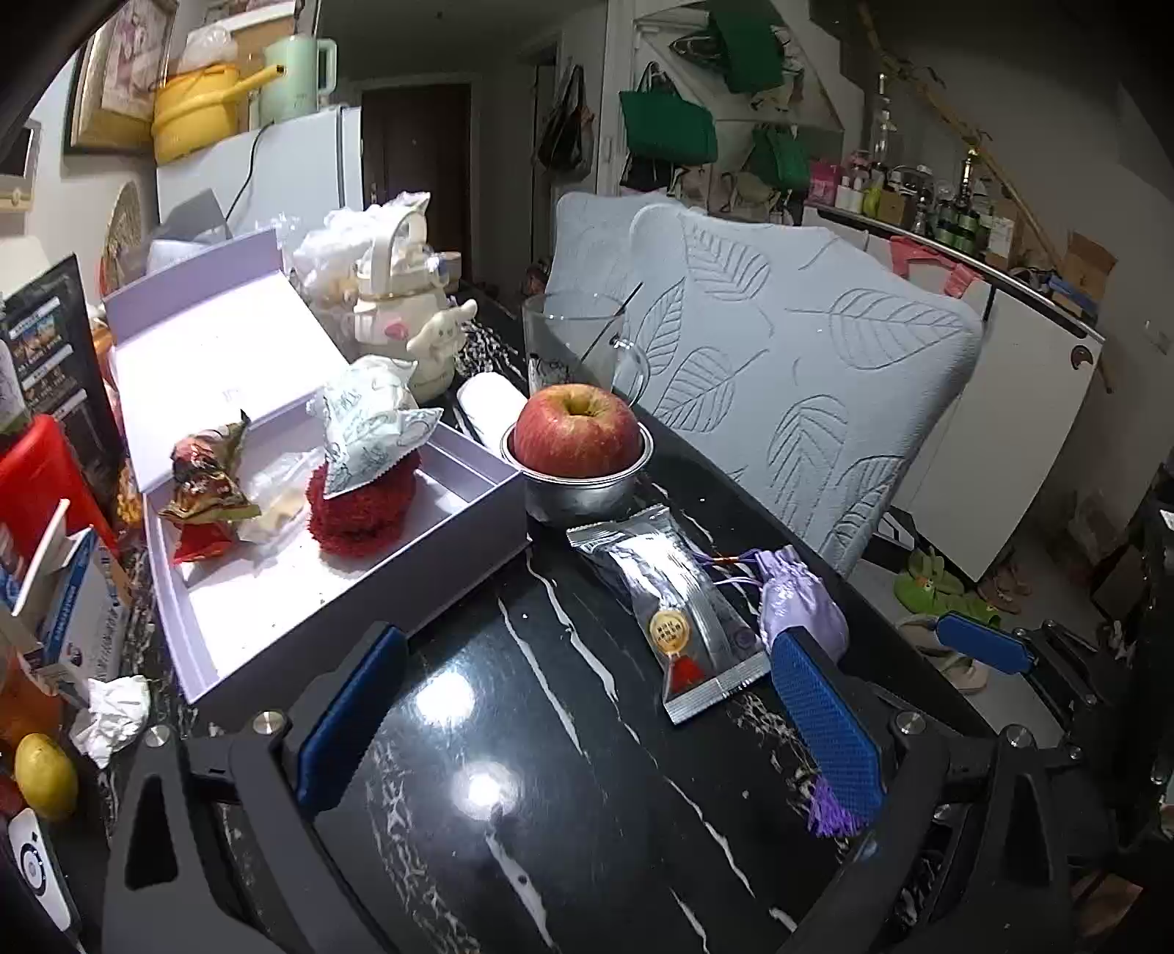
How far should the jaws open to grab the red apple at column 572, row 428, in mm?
about 76 millimeters

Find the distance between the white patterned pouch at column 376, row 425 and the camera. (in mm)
about 244 millimeters

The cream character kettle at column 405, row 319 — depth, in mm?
about 360 millimeters

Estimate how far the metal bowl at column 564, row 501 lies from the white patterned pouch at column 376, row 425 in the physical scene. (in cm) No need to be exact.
about 12 centimeters

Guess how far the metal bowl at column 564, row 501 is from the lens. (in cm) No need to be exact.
about 27 centimeters

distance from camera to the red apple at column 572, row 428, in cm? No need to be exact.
about 26 centimeters

